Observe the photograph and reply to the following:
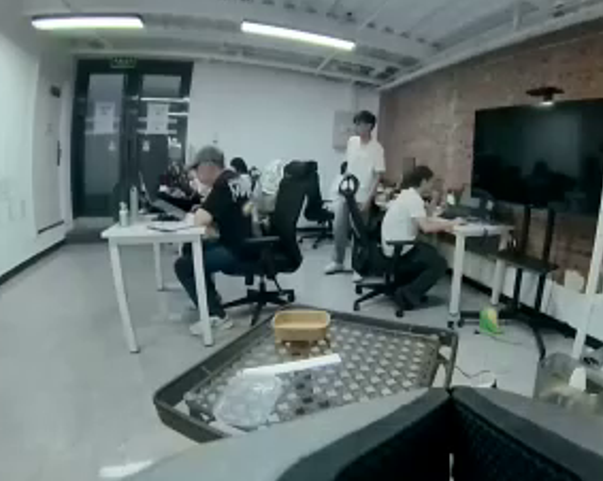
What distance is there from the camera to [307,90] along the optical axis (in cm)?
524.9

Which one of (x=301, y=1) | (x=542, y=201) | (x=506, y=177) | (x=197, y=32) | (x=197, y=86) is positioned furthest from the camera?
(x=197, y=86)

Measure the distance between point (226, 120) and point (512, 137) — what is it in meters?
4.37

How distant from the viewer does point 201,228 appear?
2082 mm

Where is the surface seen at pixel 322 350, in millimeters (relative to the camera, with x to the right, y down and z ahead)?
(48, 314, 929)

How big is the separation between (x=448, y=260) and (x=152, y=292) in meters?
2.97

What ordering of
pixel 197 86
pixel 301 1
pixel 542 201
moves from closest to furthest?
1. pixel 542 201
2. pixel 301 1
3. pixel 197 86

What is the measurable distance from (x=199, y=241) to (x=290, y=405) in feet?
4.85

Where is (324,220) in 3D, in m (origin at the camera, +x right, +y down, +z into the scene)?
(0.328, -0.295, 4.833)

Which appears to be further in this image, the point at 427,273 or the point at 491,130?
the point at 427,273

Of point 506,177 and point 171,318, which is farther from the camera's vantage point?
point 171,318

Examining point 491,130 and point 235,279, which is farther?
point 235,279

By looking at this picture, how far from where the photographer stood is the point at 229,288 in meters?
3.10

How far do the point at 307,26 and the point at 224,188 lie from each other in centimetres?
246.0

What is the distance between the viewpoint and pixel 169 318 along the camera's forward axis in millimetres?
2616

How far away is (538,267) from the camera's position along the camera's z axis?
165.9cm

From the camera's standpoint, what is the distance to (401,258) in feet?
8.07

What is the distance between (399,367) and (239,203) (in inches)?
66.03

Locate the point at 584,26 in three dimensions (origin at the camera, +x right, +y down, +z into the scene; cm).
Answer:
(196.8, -173.0, 150.5)

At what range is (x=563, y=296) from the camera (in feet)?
6.13

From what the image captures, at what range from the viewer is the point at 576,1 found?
4.786 feet

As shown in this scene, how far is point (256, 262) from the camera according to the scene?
239.3cm

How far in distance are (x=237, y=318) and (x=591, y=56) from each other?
3.38m
